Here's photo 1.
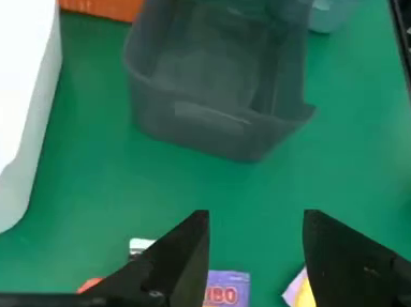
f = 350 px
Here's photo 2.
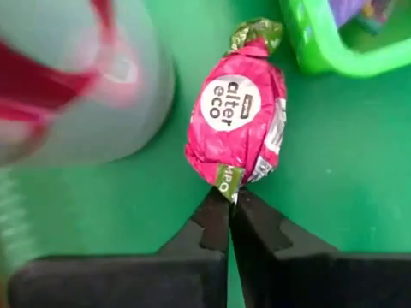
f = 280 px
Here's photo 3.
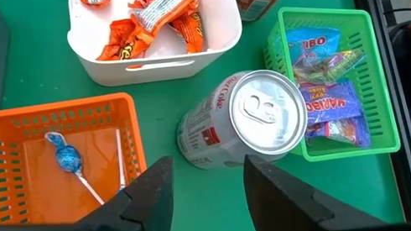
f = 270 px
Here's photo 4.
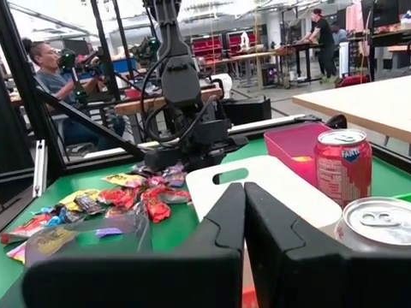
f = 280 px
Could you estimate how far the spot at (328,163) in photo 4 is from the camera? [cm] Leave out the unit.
32.3
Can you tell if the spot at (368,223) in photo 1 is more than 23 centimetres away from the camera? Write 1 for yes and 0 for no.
1
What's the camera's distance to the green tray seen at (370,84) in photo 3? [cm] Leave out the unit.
30.9
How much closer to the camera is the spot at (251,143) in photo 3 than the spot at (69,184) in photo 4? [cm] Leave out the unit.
53.1
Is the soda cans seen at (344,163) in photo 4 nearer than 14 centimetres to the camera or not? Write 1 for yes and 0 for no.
0
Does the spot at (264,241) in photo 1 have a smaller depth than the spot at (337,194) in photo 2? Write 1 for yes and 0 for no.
0
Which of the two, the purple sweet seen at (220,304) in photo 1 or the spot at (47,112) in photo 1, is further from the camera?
spot at (47,112) in photo 1
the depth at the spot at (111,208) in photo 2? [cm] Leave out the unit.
12.2
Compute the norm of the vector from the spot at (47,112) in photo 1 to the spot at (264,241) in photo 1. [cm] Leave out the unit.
20.0
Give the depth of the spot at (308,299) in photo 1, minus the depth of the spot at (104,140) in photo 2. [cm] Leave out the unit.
16.8
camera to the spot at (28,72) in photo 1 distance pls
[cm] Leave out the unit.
29.6
